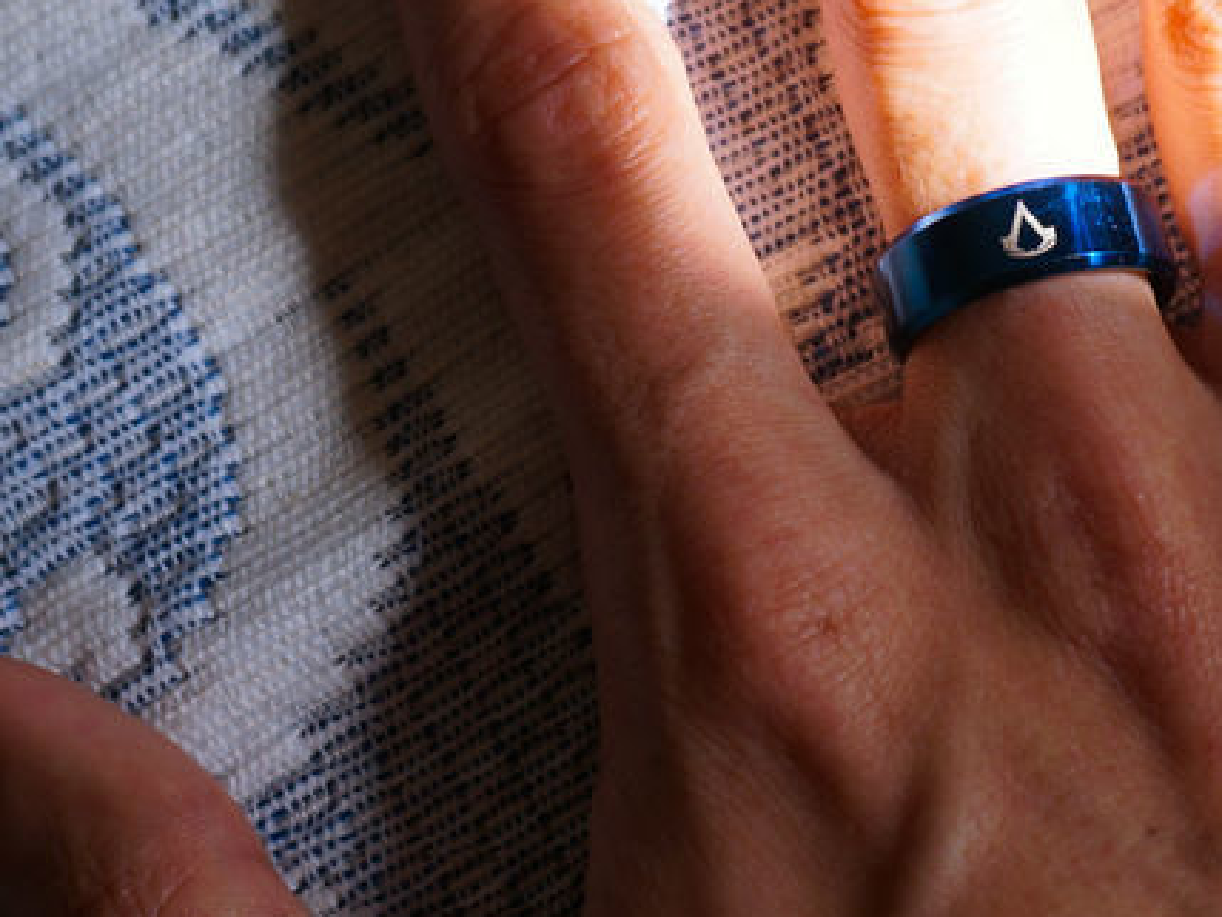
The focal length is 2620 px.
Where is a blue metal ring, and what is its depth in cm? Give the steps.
Location: (1015, 249)
Endpoints: (875, 277), (1146, 217)
Span in the image = sqrt((1146 - 875)^2 + (277 - 217)^2) = 278 px
Physical span ≈ 2.1 cm
Depth = focal length * physical span / span in the image = 2620 * 2.1 / 278 = 19.8 cm
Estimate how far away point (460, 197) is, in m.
0.207
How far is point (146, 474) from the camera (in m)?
0.205
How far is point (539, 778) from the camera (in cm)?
19.9
